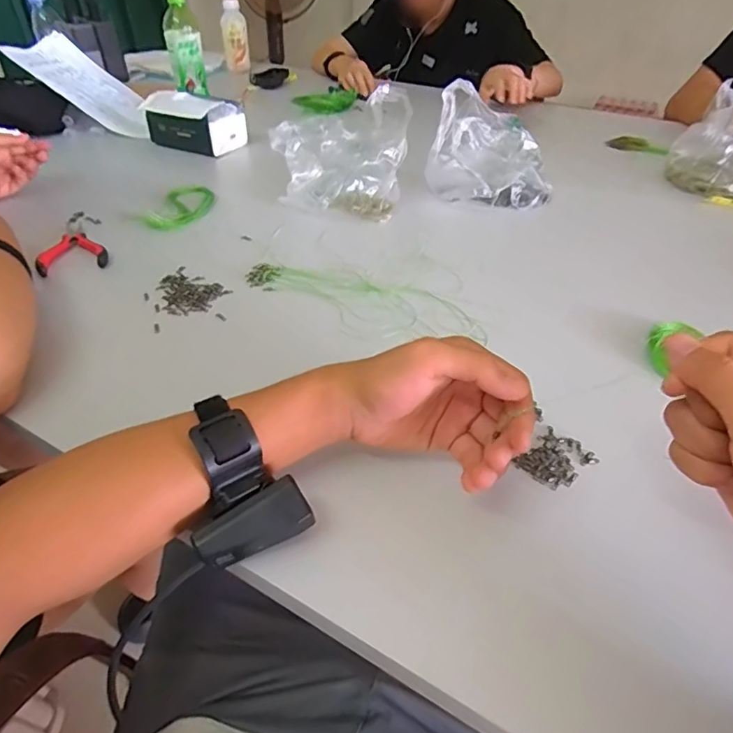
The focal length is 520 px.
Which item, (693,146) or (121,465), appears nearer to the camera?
(121,465)

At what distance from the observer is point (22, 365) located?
0.437 meters

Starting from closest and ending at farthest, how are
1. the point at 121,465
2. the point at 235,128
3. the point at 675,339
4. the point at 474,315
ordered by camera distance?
1. the point at 675,339
2. the point at 121,465
3. the point at 474,315
4. the point at 235,128

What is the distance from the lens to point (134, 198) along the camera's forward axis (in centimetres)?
90.9

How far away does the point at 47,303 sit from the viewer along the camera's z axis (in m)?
0.567

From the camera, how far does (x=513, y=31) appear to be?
1.210m

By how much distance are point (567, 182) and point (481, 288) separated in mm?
344

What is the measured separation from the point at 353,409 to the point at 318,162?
46.4cm

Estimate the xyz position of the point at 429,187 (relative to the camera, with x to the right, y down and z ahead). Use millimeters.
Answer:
(91, -258, 752)

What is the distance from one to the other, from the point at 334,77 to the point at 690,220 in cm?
90.6

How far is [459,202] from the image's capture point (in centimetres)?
73.5

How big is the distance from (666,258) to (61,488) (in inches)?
26.51

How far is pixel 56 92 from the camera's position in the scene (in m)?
0.963

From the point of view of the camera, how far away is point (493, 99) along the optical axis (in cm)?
99.3

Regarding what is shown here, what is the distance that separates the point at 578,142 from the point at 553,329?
57.4cm

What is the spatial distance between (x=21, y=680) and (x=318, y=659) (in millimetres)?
220

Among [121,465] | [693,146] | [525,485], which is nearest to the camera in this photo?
[121,465]

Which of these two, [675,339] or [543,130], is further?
[543,130]

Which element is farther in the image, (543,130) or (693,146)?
(543,130)

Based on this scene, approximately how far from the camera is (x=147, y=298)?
21.91 inches

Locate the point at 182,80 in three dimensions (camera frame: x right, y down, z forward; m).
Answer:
(-0.365, -0.569, 1.028)

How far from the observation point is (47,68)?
3.278 ft

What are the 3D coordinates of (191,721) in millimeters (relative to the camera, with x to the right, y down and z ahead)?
(-133, 269, 398)
